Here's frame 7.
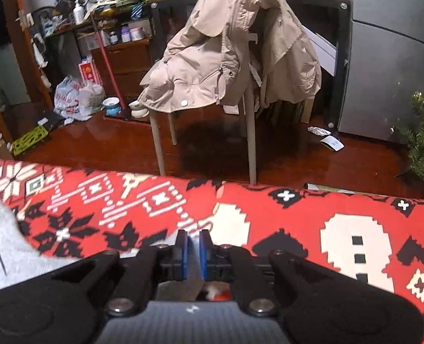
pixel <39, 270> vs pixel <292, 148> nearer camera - Pixel <39, 270>
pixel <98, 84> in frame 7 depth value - 62.5 inches
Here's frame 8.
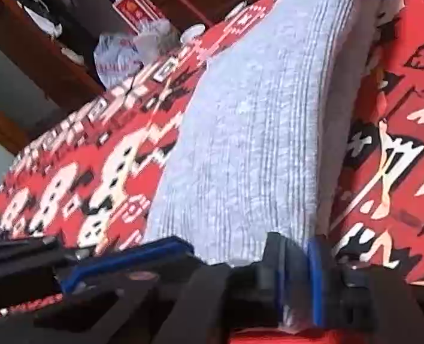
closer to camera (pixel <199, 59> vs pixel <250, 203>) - Pixel <250, 203>
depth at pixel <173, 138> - 12.2 inches
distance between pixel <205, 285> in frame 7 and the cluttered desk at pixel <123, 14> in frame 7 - 63.1 inches
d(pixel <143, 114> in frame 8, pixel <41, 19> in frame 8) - 81.1 inches
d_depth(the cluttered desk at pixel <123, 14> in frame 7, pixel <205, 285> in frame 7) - 41.7 inches
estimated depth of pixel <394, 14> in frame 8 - 8.2 inches
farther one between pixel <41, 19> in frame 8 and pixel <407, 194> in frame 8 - Pixel <41, 19> in frame 8
